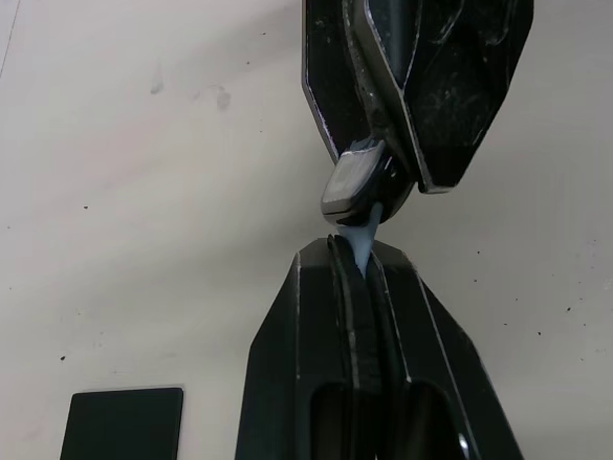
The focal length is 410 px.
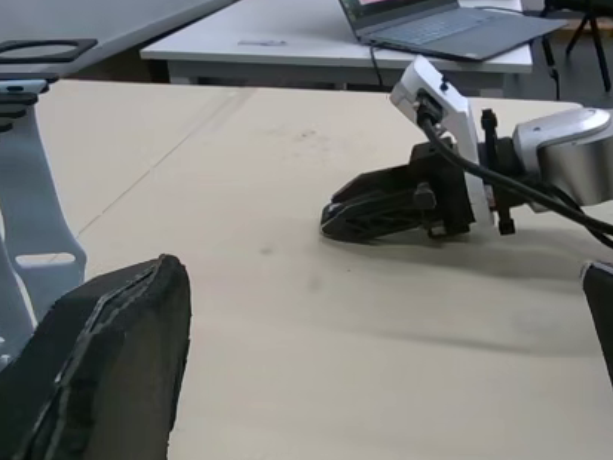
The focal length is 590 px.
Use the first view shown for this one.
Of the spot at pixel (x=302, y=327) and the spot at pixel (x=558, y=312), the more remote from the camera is the spot at pixel (x=558, y=312).
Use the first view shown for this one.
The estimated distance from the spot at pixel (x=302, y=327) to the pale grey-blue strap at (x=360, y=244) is 2.4 cm.
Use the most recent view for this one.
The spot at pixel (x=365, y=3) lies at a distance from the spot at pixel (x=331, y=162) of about 57.6 cm.
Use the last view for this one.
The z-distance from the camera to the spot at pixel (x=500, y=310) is 33.3 cm.
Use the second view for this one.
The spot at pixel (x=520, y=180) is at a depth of 36.1 cm.
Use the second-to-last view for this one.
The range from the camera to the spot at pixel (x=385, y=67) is 6.0 cm.
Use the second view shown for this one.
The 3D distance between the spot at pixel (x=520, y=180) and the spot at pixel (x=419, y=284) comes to 9.3 cm.
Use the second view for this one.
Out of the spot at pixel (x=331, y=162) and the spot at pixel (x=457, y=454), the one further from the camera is the spot at pixel (x=331, y=162).
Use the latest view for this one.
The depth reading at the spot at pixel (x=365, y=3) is 99.4 cm.
